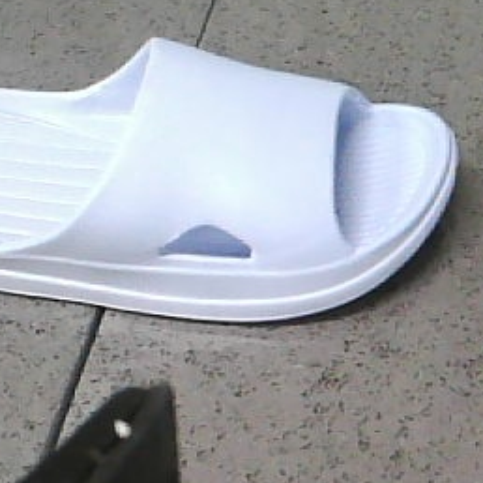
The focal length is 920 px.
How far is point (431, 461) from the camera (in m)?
0.294
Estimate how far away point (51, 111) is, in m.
0.370
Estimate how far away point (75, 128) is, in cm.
36.6
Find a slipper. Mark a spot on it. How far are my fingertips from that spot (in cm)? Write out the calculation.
Where the fingertips would meet: pixel (377, 448), depth ≈ 11.7 cm
Slipper: pixel (203, 188), depth ≈ 31.5 cm
Forward = object depth − fingertip depth = 31.5 − 11.7 = 19.8 cm
Right of the fingertips ≈ -5.5 cm
Down from the fingertips ≈ -3.4 cm
Straight-line distance = √(forward² + right² + down²) = √(19.8² + (-5.5)² + (-3.4)²) = 20.8 cm
